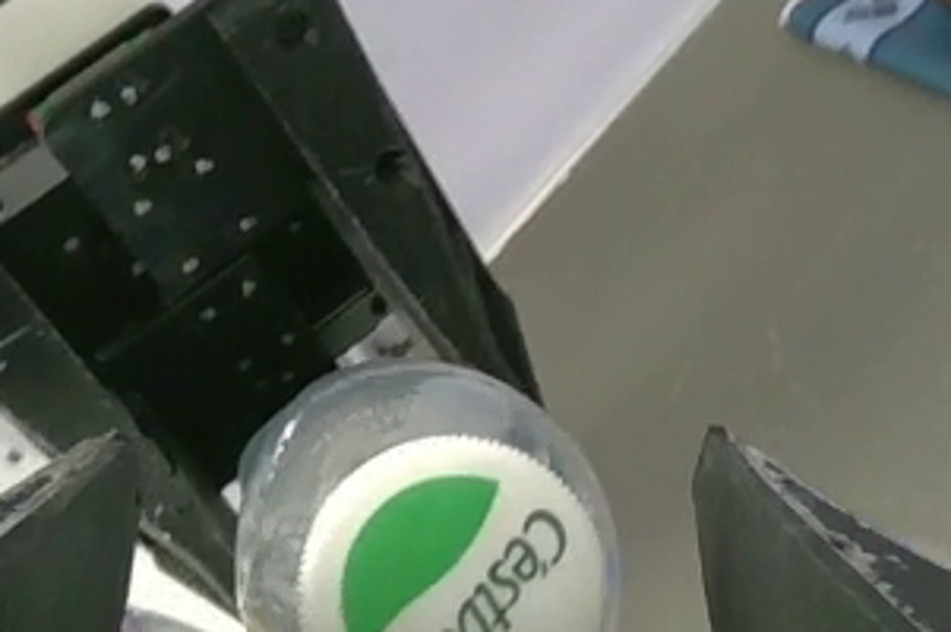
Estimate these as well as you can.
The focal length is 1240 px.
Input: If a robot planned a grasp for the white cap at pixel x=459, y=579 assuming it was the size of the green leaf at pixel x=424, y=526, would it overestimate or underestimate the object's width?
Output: underestimate
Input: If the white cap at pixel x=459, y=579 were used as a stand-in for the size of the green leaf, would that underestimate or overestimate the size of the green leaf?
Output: overestimate
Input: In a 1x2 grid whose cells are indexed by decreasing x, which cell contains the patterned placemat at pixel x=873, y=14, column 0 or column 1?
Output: column 0
